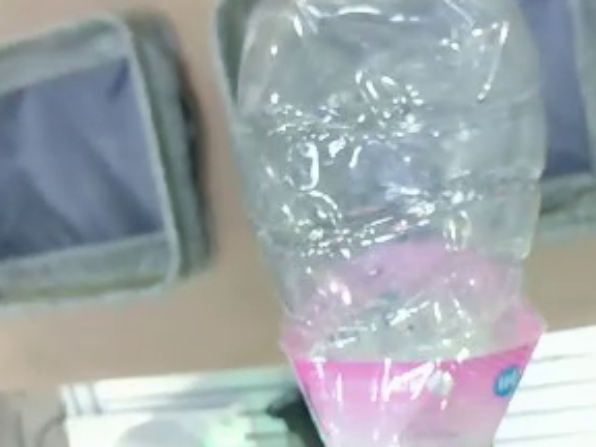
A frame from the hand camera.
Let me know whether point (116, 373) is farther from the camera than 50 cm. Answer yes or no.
Yes.
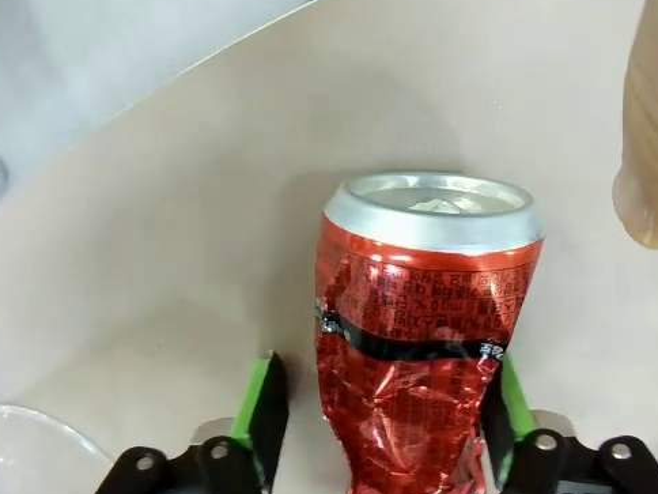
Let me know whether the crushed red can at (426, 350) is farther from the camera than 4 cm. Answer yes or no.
Yes.
